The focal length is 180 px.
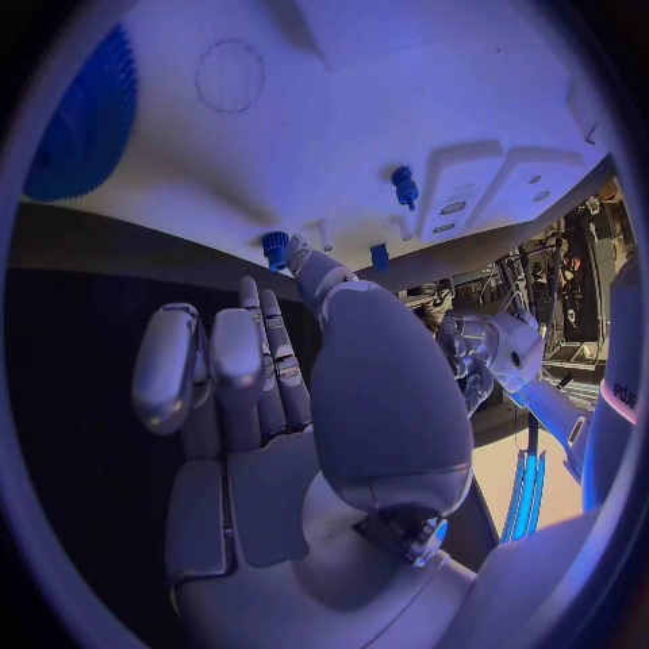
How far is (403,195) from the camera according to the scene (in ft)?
0.307

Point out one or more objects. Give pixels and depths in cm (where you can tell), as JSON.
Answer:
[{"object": "small blue peg", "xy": [277, 246], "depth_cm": 13.1}, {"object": "large blue toothed disc", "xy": [81, 121]}]

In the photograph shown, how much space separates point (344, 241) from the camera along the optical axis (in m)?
0.172

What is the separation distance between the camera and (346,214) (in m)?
0.129

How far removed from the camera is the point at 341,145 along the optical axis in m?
0.071

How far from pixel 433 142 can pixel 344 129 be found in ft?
0.172

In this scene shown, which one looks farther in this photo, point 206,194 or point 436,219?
point 436,219

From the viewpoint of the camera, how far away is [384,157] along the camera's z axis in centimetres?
8.1

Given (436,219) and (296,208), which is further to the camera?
(436,219)

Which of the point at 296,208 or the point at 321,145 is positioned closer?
the point at 321,145

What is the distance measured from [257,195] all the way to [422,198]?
122mm

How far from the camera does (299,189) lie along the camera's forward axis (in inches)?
3.75

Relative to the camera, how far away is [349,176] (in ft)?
0.303

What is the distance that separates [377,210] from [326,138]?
0.078 meters

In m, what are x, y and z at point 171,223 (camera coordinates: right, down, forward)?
(-0.090, -0.049, 0.083)

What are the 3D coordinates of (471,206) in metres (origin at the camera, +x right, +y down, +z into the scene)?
(0.138, -0.086, 0.118)

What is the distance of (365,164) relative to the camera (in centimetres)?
8.5

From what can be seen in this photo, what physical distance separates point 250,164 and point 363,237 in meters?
0.129
